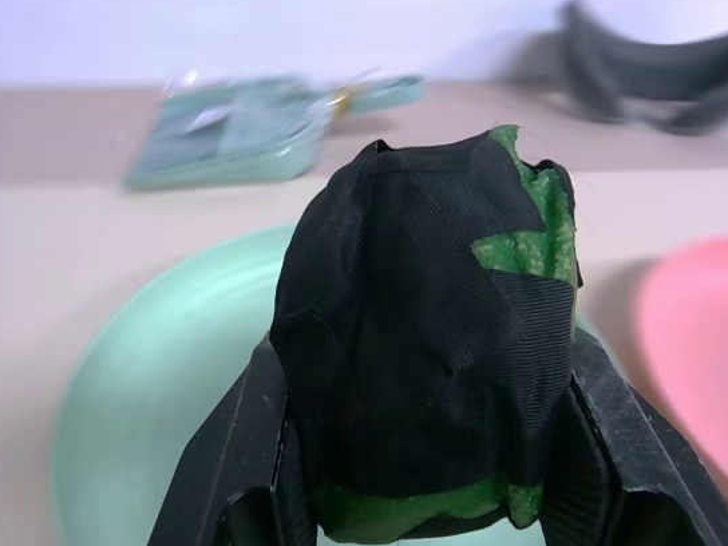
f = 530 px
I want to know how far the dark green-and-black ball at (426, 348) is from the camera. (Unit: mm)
62 mm from the camera.
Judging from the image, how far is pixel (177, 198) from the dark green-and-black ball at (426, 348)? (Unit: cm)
The distance is about 28.0 cm.
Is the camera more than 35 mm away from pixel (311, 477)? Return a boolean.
true
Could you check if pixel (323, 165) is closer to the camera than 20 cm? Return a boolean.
false
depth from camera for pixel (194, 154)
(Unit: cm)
The camera is 34.5 cm from pixel (194, 154).
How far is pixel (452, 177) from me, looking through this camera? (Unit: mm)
It's roughly 68 mm from the lens.
